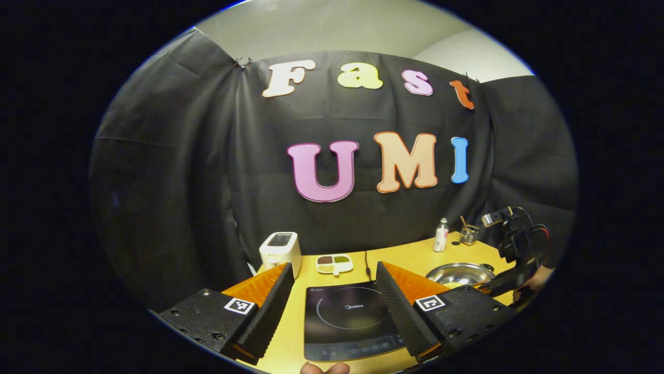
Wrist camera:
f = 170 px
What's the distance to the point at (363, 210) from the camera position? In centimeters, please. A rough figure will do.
76cm
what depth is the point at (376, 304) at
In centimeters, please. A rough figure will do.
34cm
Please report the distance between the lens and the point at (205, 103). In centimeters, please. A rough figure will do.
49cm
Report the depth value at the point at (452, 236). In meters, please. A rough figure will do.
0.76m
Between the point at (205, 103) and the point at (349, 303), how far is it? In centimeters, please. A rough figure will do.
102cm
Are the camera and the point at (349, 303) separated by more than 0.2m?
yes
